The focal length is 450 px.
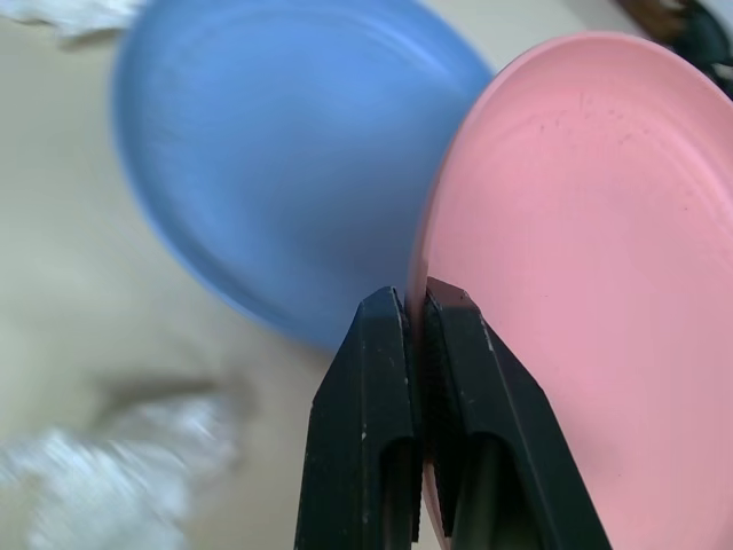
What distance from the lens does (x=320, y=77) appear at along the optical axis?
0.740 feet

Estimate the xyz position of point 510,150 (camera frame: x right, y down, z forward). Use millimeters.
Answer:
(43, -36, 132)

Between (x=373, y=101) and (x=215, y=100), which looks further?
(x=373, y=101)

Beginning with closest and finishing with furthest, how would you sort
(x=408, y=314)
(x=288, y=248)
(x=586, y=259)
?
(x=408, y=314)
(x=586, y=259)
(x=288, y=248)

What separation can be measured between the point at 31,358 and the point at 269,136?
4.84 inches

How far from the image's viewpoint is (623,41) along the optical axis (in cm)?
13.9

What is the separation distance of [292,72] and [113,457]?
178mm

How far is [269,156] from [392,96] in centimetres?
8.8

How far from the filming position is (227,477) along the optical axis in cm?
14.8

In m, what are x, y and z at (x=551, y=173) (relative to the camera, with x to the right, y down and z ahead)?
(0.059, -0.032, 0.142)

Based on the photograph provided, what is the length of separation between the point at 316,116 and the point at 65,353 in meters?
0.145

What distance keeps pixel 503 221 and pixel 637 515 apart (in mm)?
94

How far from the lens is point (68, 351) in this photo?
0.148 metres

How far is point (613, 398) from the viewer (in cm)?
13.5

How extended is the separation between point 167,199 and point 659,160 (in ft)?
0.608

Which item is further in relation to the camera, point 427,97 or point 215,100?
point 427,97

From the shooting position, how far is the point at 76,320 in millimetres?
152

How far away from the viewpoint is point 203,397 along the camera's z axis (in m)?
0.158

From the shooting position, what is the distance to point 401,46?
253mm

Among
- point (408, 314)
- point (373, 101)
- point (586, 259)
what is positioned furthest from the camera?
point (373, 101)

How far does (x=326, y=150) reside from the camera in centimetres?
21.2

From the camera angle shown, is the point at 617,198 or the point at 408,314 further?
the point at 617,198

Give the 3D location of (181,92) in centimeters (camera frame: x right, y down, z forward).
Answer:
(-7.4, -7.4, 18.2)
